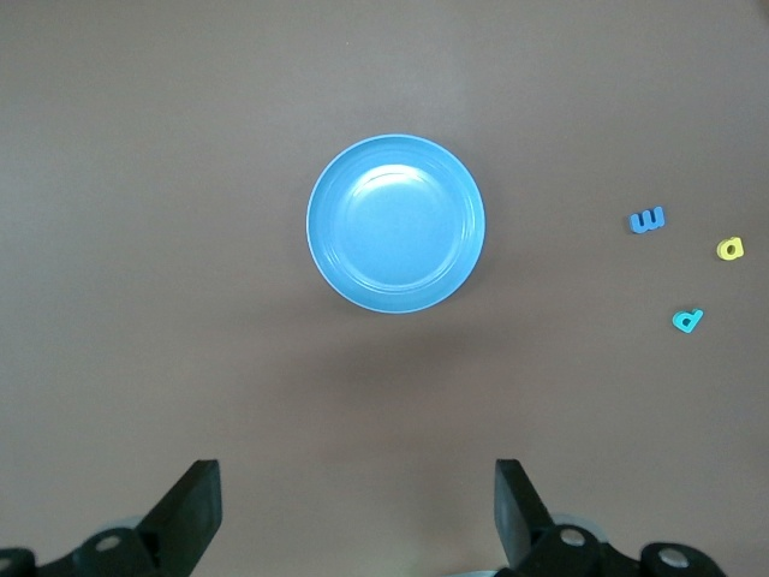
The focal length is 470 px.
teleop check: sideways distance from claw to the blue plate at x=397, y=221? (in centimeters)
2.0 centimeters to the right

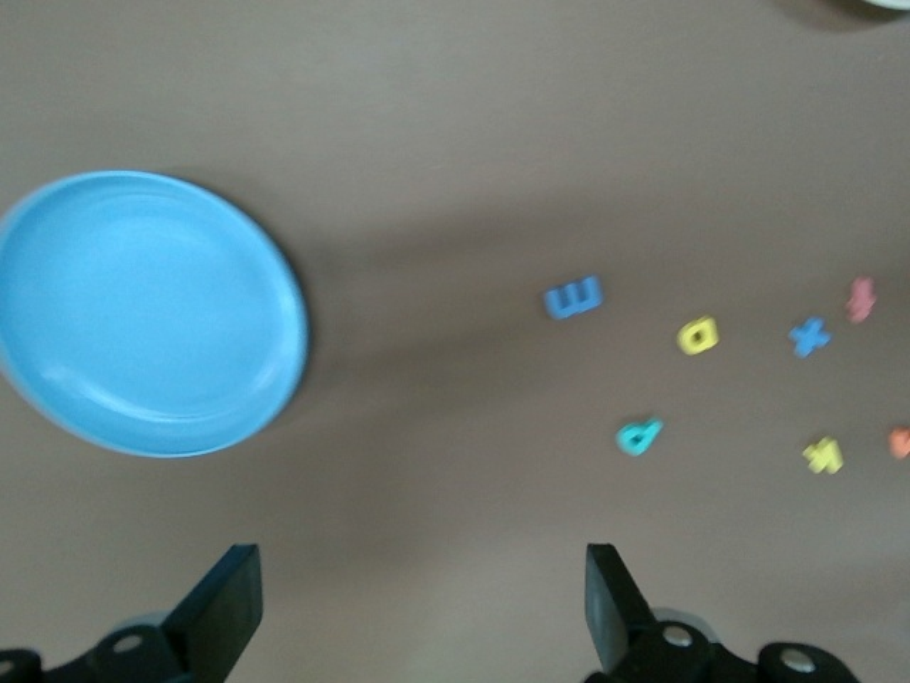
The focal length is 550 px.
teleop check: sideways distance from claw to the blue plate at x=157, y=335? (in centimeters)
20.2 centimeters to the left

